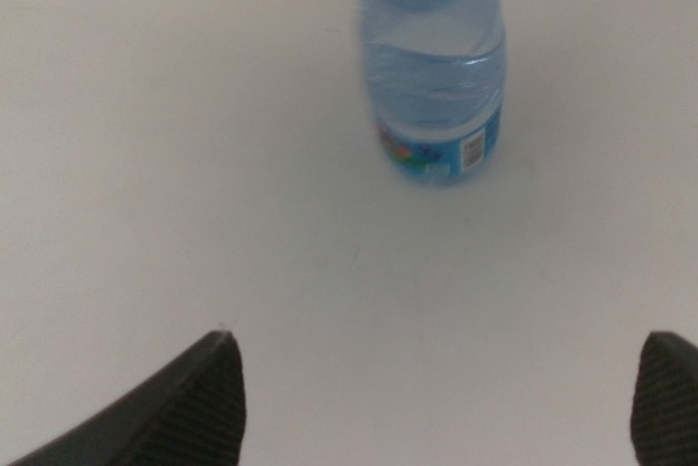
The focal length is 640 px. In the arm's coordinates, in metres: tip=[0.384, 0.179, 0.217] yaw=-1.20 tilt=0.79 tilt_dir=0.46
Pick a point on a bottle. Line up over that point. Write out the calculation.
Bottle: pixel (436, 76)
Where the gripper would land: (454, 461)
Offset right in the picture ≈ -0.003 m
Offset up in the picture ≈ 0.143 m
Picture right, in the arm's axes = (cos(yaw), sin(yaw)) = (cos(-1.20), sin(-1.20)) = (0.362, -0.932)
Picture up, in the arm's axes = (-sin(yaw), cos(yaw)) = (0.932, 0.362)
Move = offset right × picture right + offset up × picture up = -0.003 × (0.362, -0.932) + 0.143 × (0.932, 0.362) = (0.132, 0.055) m
Goal = tip + move = (0.384, 0.179) + (0.132, 0.055) = (0.516, 0.234) m
Distance to move = √(0.132² + 0.055²) = 0.143 m
Lined up before moving (within 0.02 m)? 0.143 ≥ 0.02, so no
